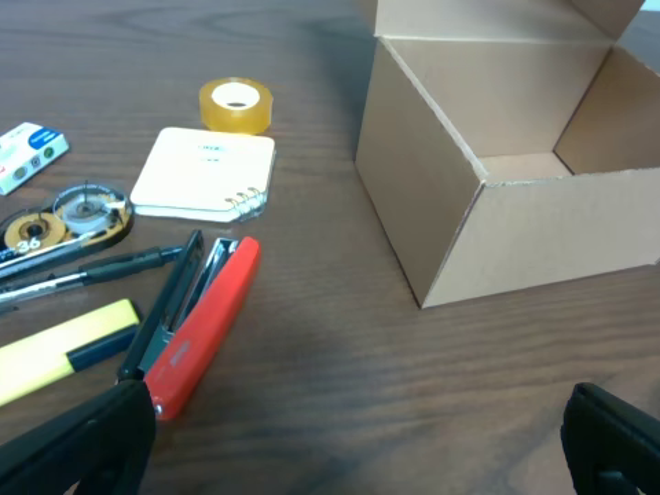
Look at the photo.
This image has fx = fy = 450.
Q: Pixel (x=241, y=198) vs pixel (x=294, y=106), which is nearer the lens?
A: Looks like pixel (x=241, y=198).
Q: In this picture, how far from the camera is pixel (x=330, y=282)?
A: 26.8cm, roughly.
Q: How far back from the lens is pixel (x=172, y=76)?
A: Approximately 39.0cm.
